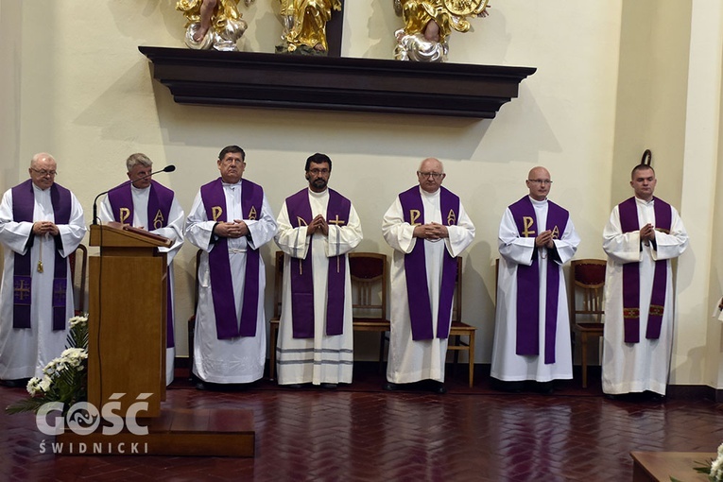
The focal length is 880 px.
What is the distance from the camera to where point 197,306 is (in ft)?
23.5

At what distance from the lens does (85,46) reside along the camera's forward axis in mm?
7750

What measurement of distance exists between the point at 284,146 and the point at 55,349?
8.59 feet

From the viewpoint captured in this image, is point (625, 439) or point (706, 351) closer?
point (625, 439)

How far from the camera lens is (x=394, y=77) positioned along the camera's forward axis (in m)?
7.70

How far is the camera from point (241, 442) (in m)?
5.00

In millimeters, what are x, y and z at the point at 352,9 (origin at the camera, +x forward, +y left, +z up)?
(7996, 78, 2108)

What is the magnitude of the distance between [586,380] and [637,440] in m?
1.90

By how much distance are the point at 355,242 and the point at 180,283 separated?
1.76 metres

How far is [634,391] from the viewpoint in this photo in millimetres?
7082

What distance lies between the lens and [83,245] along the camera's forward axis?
7652 mm

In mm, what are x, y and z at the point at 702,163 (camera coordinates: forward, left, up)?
(7211, -2807, 641)

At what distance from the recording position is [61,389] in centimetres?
501

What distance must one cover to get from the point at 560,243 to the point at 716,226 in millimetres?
1281

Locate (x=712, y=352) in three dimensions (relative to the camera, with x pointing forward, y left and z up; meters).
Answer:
(7.20, -2.88, -0.91)

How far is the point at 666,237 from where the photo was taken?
706cm

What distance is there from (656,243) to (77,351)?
4.54 m

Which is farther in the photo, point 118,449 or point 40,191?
point 40,191

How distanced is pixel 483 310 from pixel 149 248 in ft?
13.2

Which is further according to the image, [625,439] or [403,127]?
[403,127]

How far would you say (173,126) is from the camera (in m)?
7.83
